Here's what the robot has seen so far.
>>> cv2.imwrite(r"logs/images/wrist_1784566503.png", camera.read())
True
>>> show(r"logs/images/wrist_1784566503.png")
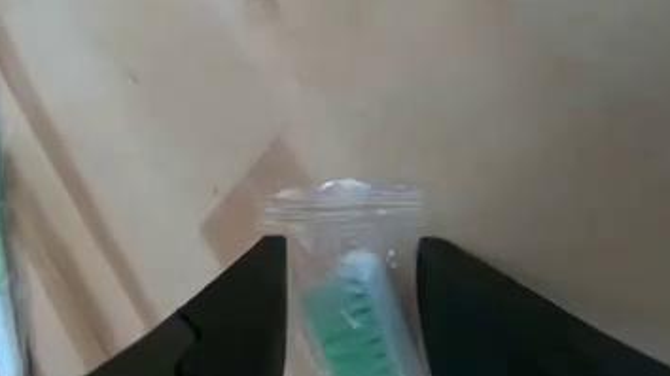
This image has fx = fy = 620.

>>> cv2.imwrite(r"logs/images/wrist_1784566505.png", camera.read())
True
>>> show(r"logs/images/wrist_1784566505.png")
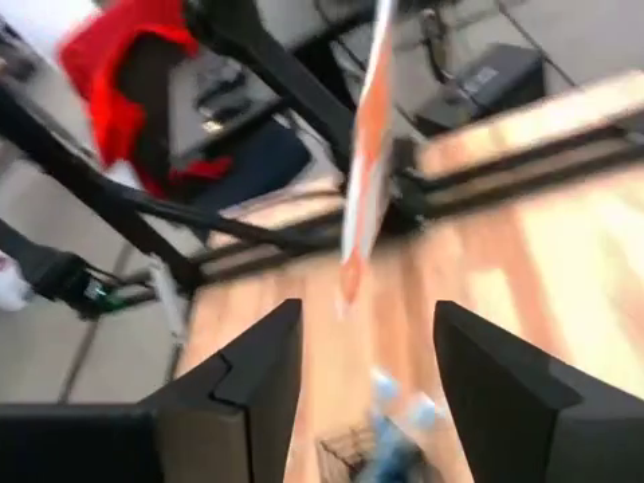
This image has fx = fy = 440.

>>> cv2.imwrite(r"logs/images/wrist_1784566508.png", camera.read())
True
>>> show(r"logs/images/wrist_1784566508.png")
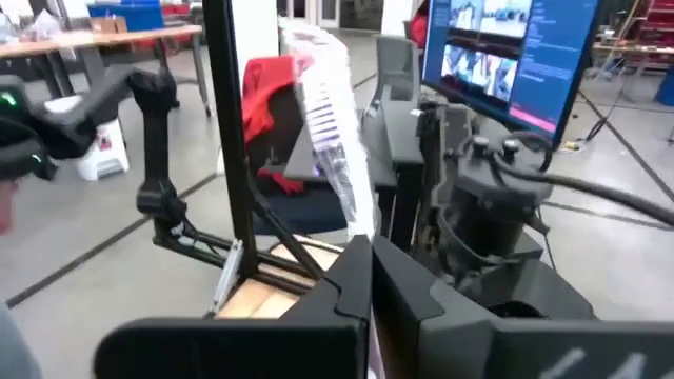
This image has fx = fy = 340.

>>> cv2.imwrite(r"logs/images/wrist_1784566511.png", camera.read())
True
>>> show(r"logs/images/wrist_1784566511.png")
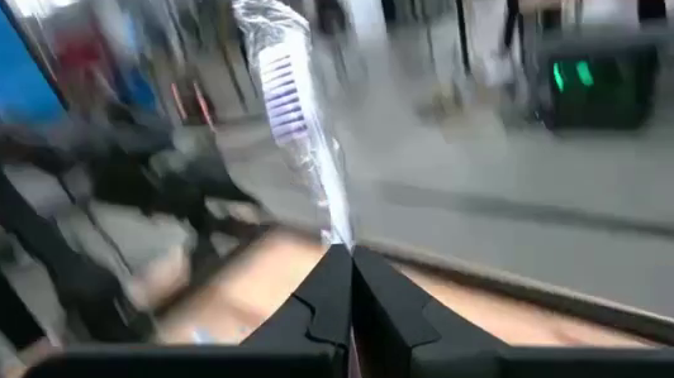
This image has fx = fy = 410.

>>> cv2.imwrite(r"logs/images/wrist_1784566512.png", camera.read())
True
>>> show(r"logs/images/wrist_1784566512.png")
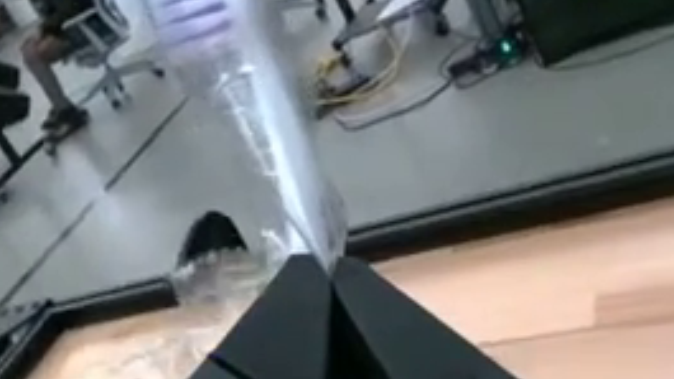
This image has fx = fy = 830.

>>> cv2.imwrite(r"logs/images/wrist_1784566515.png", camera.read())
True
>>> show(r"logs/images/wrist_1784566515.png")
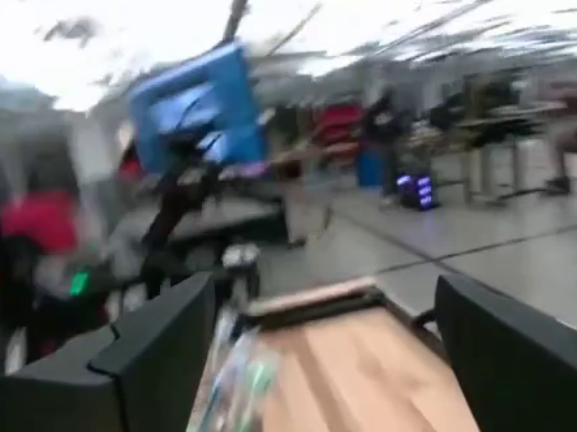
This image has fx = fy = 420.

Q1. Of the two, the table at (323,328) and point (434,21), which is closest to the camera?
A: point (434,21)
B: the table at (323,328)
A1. B

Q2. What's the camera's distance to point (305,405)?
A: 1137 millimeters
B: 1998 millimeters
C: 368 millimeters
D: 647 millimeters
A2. D

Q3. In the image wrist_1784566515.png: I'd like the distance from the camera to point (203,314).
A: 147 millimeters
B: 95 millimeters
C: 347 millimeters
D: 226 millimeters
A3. B

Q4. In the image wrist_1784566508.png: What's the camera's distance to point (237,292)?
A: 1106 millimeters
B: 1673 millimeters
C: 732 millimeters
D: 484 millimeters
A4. C

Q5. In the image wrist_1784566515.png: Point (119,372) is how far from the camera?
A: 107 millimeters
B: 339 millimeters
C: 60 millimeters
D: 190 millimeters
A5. C

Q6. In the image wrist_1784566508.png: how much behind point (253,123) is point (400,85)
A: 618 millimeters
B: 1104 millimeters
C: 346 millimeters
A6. B

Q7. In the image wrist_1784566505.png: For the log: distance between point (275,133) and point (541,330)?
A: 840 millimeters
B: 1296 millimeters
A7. B

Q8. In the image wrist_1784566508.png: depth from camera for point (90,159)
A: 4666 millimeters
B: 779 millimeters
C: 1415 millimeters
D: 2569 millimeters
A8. D

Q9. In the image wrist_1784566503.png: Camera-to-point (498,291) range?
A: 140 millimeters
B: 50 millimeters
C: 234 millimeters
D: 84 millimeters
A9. D

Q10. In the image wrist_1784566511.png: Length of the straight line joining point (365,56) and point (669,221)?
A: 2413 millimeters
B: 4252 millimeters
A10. B

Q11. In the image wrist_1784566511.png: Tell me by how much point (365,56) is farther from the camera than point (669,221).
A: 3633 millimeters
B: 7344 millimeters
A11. A

